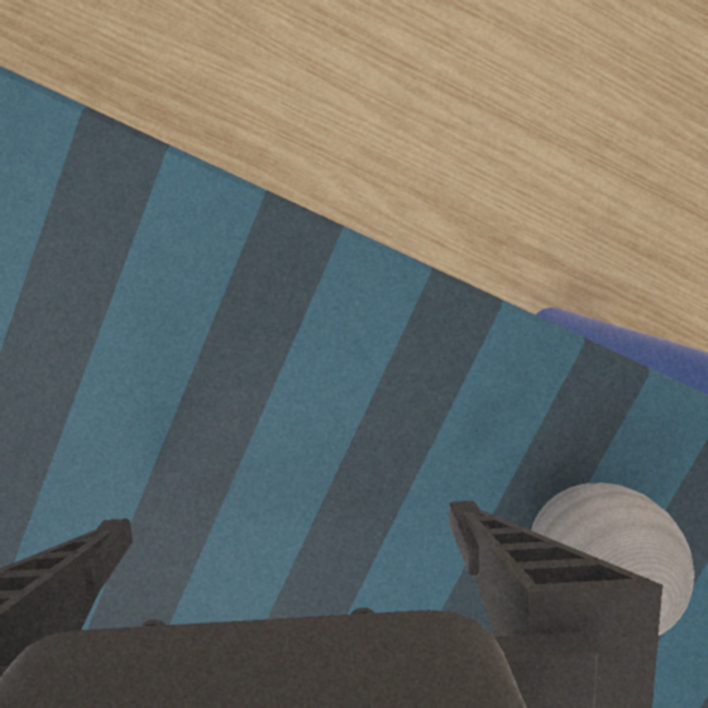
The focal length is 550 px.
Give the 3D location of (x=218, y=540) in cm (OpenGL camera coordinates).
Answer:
(-4.3, -5.9, -17.3)

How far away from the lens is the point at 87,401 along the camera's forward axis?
16.2 centimetres

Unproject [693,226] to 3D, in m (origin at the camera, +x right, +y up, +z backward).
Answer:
(0.636, 0.238, -1.023)

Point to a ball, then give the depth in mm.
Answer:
(623, 537), 139 mm

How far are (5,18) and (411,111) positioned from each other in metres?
0.687

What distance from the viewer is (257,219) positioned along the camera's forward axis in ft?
0.503

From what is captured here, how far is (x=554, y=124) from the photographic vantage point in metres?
0.973

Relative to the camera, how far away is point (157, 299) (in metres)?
0.157

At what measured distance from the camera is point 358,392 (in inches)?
6.50

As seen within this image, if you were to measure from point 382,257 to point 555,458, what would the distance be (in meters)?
0.084

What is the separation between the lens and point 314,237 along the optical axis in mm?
155

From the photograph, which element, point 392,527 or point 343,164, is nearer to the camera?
point 392,527

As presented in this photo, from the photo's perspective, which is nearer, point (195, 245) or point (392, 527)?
point (195, 245)

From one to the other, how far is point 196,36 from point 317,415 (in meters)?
0.964

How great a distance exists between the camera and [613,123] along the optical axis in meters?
0.978

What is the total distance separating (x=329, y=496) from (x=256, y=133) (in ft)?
2.967

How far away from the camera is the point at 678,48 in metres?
0.957

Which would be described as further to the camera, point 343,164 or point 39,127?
point 343,164
